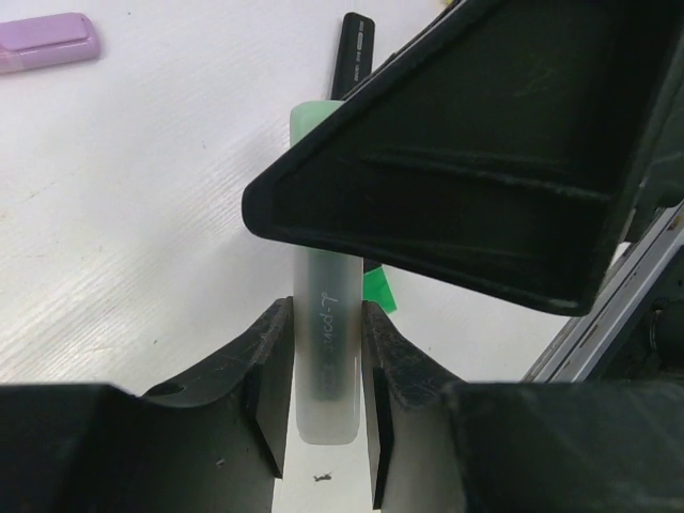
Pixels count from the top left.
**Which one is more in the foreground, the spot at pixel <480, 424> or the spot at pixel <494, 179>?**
spot at pixel <480, 424>

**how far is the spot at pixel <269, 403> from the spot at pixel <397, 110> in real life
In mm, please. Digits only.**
69

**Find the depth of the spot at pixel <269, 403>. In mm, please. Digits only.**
94

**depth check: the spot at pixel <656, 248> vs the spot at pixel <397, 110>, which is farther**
spot at pixel <656, 248>

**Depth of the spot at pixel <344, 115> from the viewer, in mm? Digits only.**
89

